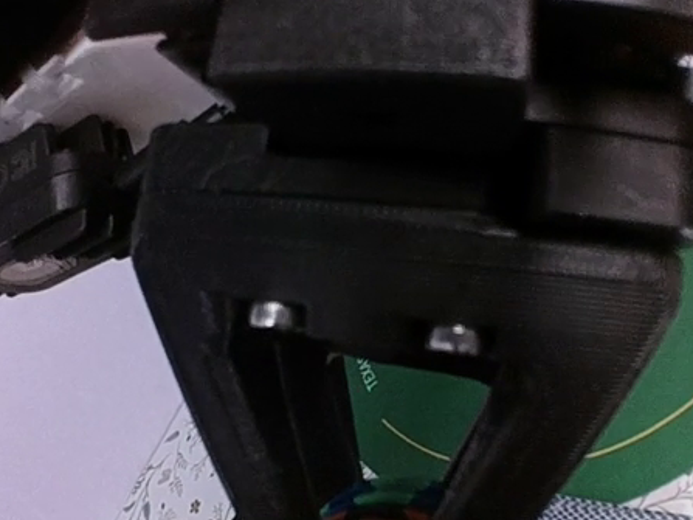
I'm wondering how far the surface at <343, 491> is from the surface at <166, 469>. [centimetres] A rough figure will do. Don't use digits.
fifty-five centimetres
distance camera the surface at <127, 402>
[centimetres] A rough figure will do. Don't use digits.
fifty-nine centimetres
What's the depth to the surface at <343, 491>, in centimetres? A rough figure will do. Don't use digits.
ten centimetres
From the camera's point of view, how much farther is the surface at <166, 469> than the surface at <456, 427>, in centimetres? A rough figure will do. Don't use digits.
nineteen centimetres
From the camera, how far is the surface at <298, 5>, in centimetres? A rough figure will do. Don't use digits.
four centimetres
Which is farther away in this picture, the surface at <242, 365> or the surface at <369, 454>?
the surface at <369, 454>
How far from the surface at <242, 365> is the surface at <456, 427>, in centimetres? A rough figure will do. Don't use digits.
thirty-four centimetres
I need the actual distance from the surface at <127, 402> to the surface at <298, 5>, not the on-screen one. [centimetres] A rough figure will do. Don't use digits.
sixty-four centimetres
